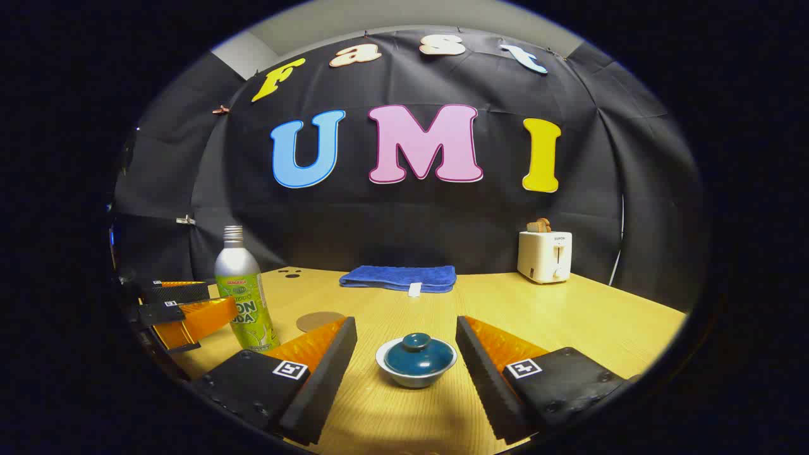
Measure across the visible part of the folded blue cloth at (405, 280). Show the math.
Physical size ≈ 36.6 cm
Edges: (339, 280), (456, 280)
Size in the image = 456 − 339 = 117 px
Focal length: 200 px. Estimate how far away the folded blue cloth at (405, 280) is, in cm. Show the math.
Depth = focal length × physical size ÷ size in the image = 200 × 36.6 ÷ 117 = 62.6 cm
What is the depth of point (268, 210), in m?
0.730
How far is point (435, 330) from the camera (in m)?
0.317
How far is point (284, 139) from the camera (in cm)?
63.5
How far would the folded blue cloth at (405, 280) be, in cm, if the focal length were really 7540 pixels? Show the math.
Depth = focal length × physical size ÷ size in the image = 7540 × 36.6 ÷ 117 = 2358.7 cm
